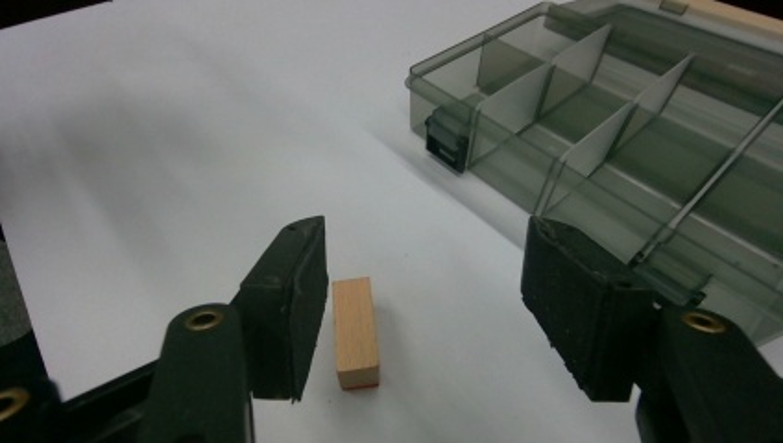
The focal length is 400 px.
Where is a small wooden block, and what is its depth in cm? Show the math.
Location: (355, 333)
Edges: (348, 278), (360, 389)
Span in pixels = √((360 - 348)² + (389 - 278)²) = 112 px
True span ≈ 4.1 cm
Depth = focal length · true span / span in pixels = 400 · 4.1 / 112 = 14.6 cm
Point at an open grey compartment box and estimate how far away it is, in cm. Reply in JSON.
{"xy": [608, 130], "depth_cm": 19.3}
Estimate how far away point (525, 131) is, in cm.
24.5
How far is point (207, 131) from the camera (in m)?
0.251
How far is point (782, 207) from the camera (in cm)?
17.2
